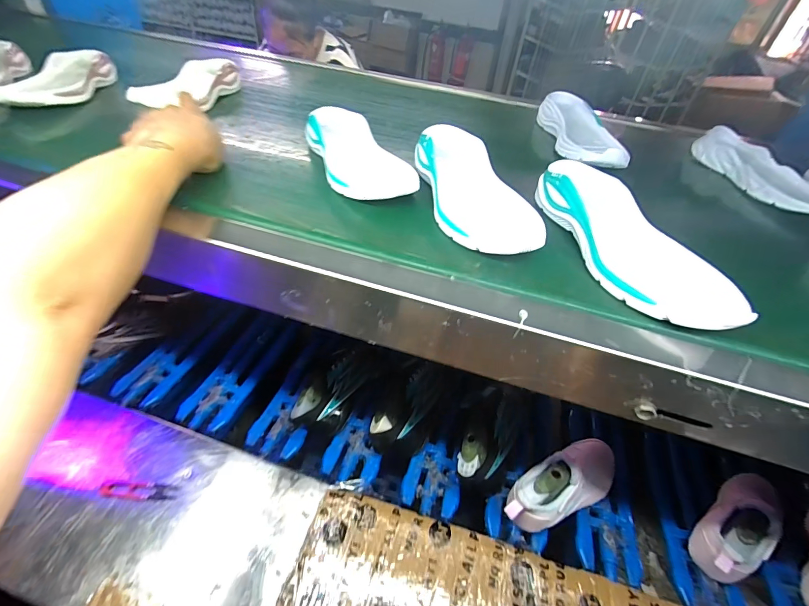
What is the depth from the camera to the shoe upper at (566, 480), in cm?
57.3
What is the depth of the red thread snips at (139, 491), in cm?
52.9
